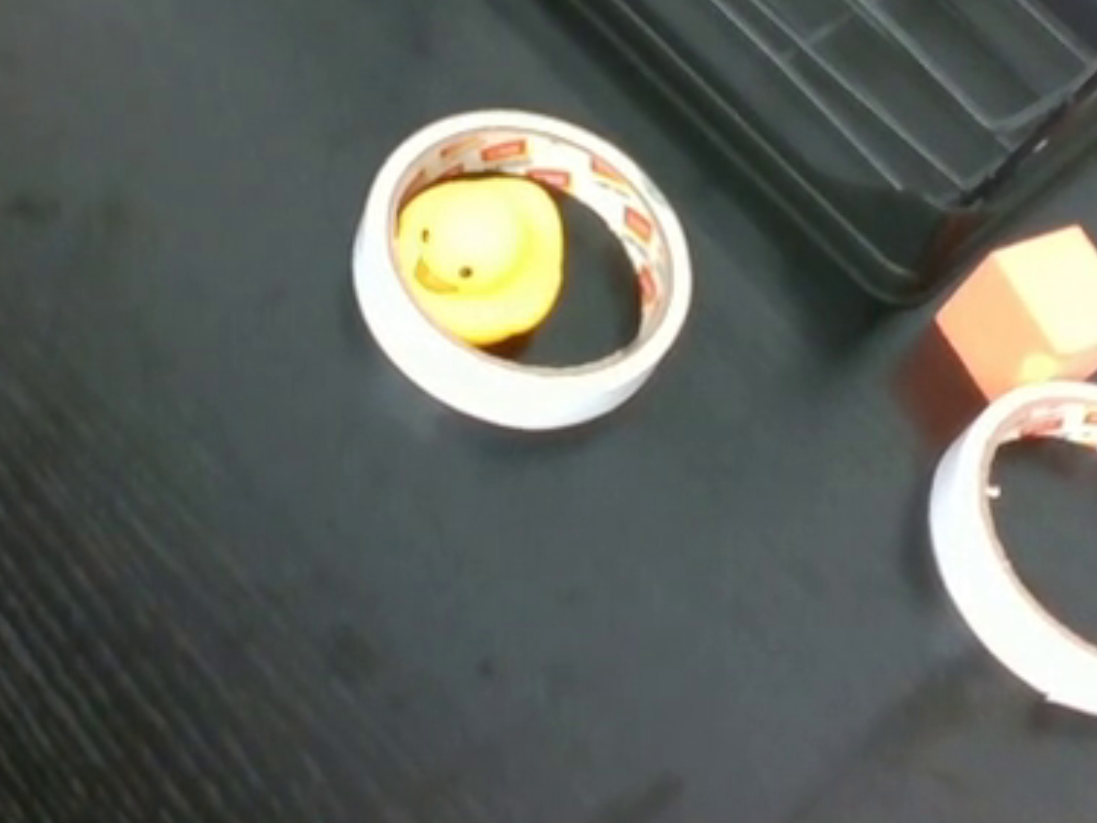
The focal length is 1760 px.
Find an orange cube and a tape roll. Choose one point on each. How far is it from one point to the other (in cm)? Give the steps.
Orange cube: at (1043, 310), depth ≈ 50.9 cm
Tape roll: at (564, 156), depth ≈ 51.0 cm
Gap in the image plane ≈ 14.4 cm
Depth gap = 51.0 - 50.9 = 0.1 cm
Total distance = √(gap in the image plane² + depth gap²) = √(14.4² + 0.1²) = 14.4 cm
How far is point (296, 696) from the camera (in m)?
0.413
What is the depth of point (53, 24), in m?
0.495
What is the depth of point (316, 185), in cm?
49.4
